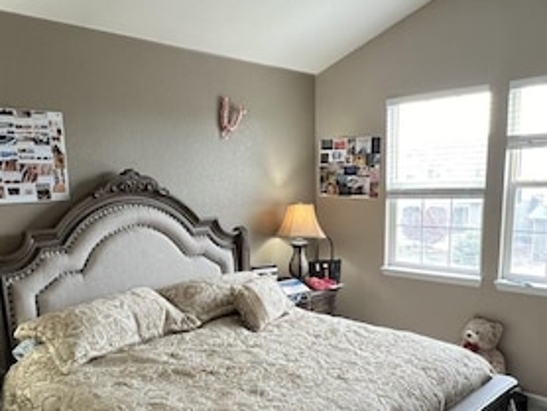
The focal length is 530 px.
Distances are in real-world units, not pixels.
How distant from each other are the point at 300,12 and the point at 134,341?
2.51 metres

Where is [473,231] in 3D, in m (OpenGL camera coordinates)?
(1.55, -0.22, -4.04)

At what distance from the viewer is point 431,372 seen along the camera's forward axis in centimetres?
236

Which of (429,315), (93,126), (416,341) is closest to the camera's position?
(416,341)

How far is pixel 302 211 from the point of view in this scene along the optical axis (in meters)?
4.52

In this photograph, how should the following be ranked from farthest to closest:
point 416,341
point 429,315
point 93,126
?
point 429,315, point 93,126, point 416,341

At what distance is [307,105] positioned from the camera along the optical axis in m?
4.87

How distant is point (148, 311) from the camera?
121 inches

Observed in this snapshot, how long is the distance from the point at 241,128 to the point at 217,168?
0.39 metres

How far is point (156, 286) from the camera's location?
11.8 ft

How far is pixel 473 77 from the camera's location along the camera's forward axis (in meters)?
3.90

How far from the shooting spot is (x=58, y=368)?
99.5 inches

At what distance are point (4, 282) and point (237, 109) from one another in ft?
7.00

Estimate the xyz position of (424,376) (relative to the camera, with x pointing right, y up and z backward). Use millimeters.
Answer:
(691, -791, -2305)

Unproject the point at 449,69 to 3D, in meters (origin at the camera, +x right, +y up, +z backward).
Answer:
(1.31, 0.97, -4.03)

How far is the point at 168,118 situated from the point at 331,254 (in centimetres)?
196

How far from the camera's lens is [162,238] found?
12.0 ft

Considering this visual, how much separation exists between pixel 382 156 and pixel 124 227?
7.25ft

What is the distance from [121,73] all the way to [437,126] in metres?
2.37

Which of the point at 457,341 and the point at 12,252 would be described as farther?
the point at 457,341

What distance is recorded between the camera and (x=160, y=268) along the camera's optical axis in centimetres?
361

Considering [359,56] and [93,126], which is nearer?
[93,126]

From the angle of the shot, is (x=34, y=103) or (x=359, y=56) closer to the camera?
(x=34, y=103)
